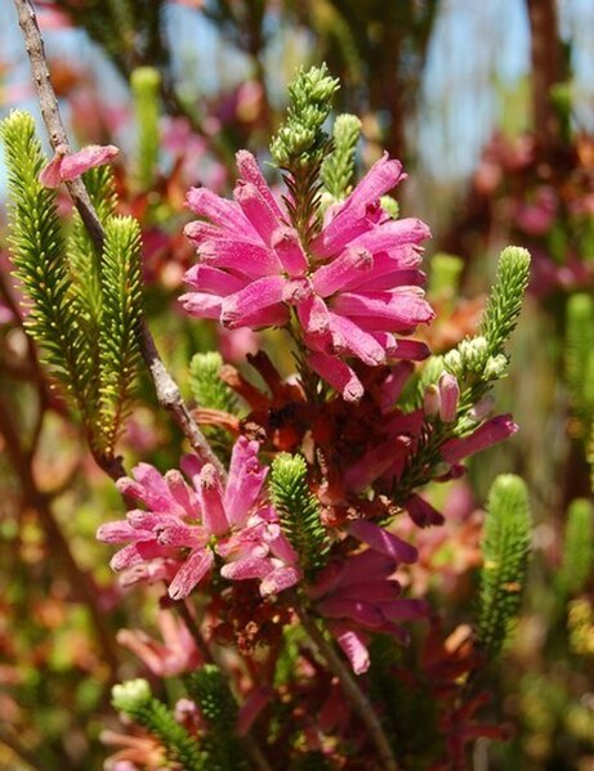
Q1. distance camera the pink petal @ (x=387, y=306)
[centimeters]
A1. The camera is 27.1 centimeters from the pink petal @ (x=387, y=306).

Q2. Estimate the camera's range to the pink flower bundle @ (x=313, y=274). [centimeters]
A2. The pink flower bundle @ (x=313, y=274) sits about 27.3 centimeters away.

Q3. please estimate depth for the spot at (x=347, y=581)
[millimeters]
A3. Around 302 millimeters.

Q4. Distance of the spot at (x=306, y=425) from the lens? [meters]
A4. Estimated at 0.292 meters.

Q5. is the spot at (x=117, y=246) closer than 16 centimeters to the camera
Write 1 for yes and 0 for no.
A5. 0

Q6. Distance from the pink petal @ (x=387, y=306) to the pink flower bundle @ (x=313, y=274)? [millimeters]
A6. Roughly 15 millimeters.

